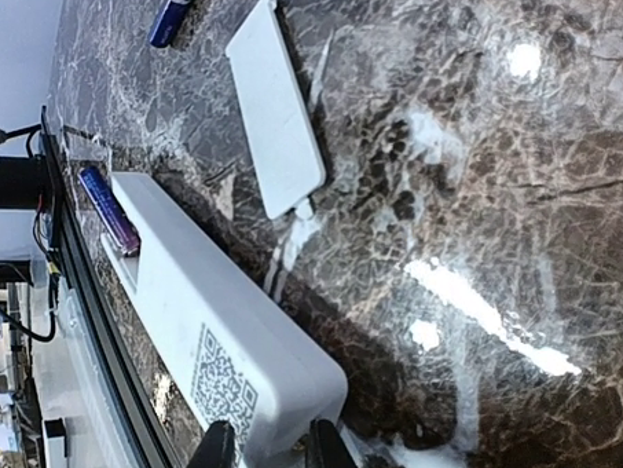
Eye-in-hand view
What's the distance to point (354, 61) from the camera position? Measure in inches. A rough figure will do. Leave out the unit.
4
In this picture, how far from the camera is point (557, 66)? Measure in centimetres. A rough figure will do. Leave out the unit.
6
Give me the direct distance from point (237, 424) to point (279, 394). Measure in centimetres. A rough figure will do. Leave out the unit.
2
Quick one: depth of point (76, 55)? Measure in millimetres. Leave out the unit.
389
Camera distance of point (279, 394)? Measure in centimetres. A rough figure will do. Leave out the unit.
9
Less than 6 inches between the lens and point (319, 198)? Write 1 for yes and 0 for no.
1
